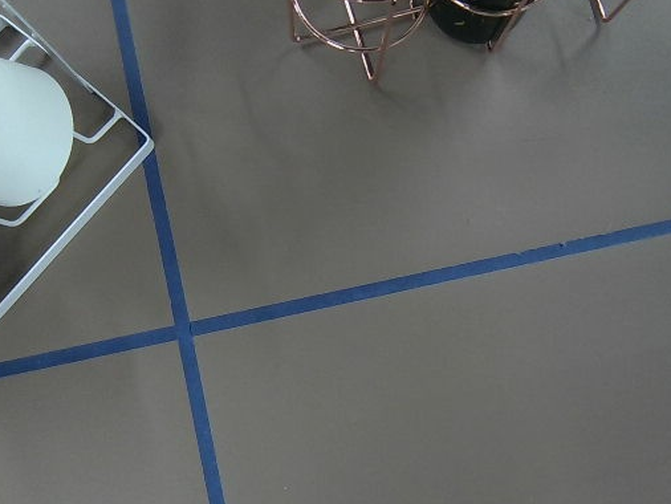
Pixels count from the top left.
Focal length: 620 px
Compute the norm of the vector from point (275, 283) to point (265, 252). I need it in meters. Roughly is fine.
I'd say 0.02 m.
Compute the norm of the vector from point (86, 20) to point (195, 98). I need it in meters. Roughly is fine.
I'd say 0.09 m.
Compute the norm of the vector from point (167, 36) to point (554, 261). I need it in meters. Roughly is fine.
I'd say 0.31 m.
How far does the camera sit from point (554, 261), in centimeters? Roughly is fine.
About 42 cm from the camera.
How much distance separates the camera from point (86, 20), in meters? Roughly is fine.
Approximately 0.43 m.
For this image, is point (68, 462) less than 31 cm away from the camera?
No.
